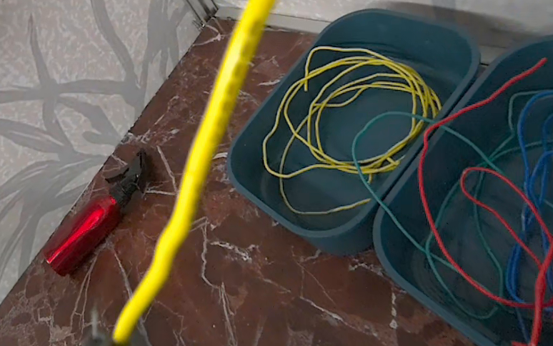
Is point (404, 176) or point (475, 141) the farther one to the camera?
point (475, 141)

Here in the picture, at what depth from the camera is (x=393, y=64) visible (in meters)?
0.563

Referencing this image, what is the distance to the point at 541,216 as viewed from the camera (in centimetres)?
46.8

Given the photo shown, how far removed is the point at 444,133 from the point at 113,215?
0.395m

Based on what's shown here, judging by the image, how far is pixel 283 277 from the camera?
1.788 ft

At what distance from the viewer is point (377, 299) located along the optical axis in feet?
1.662

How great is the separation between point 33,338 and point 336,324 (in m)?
0.385

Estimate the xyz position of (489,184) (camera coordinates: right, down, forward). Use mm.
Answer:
(169, 2, 510)

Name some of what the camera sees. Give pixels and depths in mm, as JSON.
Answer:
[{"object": "yellow coil", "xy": [346, 120], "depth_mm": 601}]

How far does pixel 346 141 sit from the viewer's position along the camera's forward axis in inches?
23.19

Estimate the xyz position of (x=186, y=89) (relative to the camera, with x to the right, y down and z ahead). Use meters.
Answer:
(-0.137, -0.119, 0.743)

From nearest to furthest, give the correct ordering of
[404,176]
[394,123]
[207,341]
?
[404,176], [207,341], [394,123]

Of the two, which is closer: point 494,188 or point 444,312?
point 444,312

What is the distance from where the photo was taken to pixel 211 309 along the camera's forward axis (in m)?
0.552

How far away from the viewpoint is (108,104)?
77.5 cm

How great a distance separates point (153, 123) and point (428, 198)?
0.395 meters

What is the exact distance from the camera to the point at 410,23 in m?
0.556

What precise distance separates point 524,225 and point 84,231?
0.456 metres
